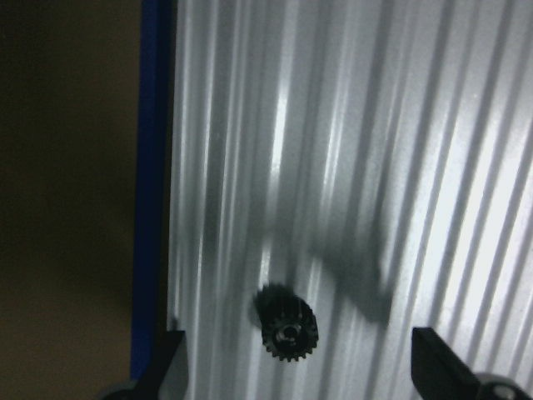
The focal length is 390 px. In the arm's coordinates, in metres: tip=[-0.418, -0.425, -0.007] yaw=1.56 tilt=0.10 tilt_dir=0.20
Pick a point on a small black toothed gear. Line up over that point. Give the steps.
Small black toothed gear: pixel (289, 329)
Going straight down, the gripper lands at: (296, 339)
Error right in the image: about -0.003 m
Error up in the image: about 0.006 m
Image right, in the arm's axes = (cos(yaw), sin(yaw)) = (cos(1.56), sin(1.56)) = (0.011, 1.000)
Image up, in the arm's axes = (-sin(yaw), cos(yaw)) = (-1.000, 0.011)
Move = error right * image right + error up * image up = -0.003 * (0.011, 1.000) + 0.006 * (-1.000, 0.011) = (-0.006, -0.003) m
Target = tip + move = (-0.418, -0.425) + (-0.006, -0.003) = (-0.424, -0.428) m
Length of the move = sqrt((-0.006)^2 + (-0.003)^2) = 0.007 m
Lined up before moving (within 0.02 m)? 0.007 < 0.02, so yes
